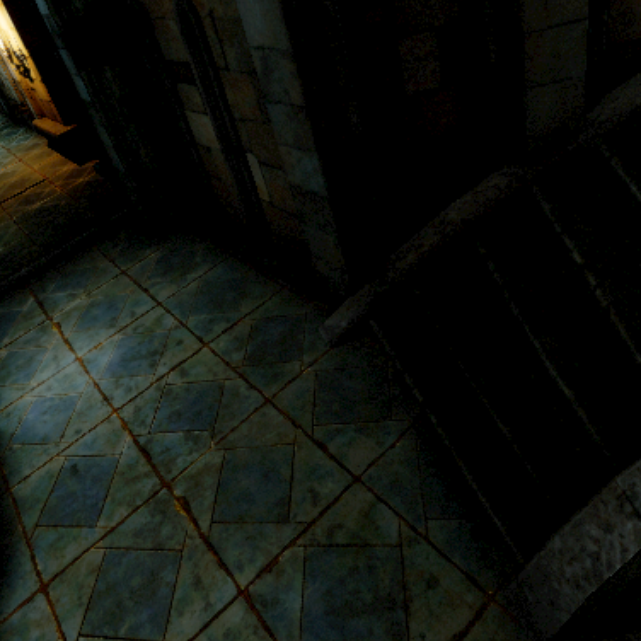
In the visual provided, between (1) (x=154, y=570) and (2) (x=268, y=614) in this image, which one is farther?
(1) (x=154, y=570)

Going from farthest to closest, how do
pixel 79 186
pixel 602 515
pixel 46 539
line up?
pixel 79 186, pixel 46 539, pixel 602 515

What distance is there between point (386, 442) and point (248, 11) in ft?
9.73

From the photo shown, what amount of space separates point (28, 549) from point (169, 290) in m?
2.65

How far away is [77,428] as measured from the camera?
447 cm

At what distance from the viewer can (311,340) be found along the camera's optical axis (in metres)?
4.66

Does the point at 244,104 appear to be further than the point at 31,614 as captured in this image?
Yes

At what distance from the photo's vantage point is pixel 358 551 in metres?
3.38

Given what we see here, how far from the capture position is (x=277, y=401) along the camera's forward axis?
14.0 ft

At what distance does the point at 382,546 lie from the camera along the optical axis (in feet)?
11.1

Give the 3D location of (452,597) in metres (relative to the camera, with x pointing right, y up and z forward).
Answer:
(0.64, -1.37, 3.14)

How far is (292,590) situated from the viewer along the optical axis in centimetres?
330

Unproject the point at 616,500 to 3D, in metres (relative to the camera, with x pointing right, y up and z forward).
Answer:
(1.23, -0.73, 2.64)

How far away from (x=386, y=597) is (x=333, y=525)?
0.48 metres

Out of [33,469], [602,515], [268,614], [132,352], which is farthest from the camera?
[132,352]

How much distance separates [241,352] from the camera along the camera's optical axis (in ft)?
15.5

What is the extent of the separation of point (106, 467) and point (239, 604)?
149 centimetres

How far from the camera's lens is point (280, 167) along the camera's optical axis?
4.55 metres

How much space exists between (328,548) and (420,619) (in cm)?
59

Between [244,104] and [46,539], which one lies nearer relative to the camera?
[46,539]

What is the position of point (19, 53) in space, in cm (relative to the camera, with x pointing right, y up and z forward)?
(-536, 474, 853)

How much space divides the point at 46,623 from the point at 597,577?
2.99 meters

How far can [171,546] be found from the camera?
3.61 m
